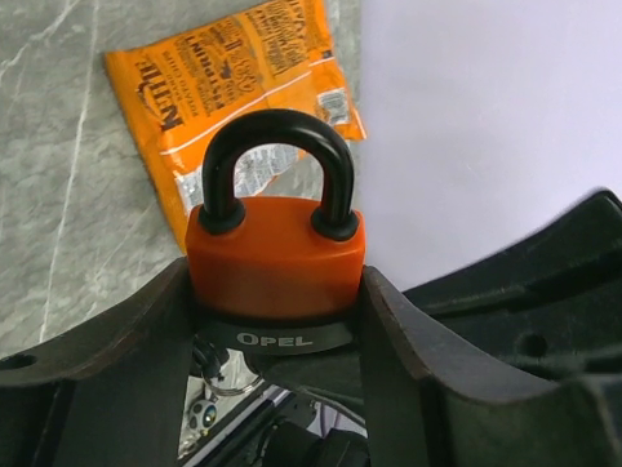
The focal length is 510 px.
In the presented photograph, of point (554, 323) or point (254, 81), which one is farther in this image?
point (254, 81)

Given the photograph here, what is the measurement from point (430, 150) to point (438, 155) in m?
0.013

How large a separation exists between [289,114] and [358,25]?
585 millimetres

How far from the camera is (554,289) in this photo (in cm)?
15.9

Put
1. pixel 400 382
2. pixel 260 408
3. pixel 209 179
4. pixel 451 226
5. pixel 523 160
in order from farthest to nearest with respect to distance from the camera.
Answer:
pixel 451 226, pixel 523 160, pixel 260 408, pixel 209 179, pixel 400 382

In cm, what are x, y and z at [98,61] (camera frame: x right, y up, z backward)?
(-14.7, 11.9, -34.0)

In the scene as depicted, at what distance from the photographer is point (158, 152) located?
0.370 m

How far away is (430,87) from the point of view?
2.153 feet

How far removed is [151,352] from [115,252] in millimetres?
314

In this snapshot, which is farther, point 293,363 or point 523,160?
point 523,160

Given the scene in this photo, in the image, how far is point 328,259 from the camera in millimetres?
114

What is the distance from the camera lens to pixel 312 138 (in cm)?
9.8

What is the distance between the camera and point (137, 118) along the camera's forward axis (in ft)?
1.168

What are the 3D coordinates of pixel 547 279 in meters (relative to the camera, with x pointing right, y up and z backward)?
(0.074, -0.014, -0.160)

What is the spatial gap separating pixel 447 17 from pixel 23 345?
0.572 meters

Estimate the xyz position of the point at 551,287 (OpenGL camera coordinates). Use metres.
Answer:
(0.075, -0.017, -0.160)

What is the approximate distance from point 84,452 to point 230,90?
1.231 feet

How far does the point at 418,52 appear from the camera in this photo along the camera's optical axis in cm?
64.9

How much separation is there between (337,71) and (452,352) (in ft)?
1.604

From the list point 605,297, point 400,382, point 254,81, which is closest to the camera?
point 400,382

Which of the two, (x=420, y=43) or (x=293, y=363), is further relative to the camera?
(x=420, y=43)

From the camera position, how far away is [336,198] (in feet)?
0.357

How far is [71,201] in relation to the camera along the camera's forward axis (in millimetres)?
344
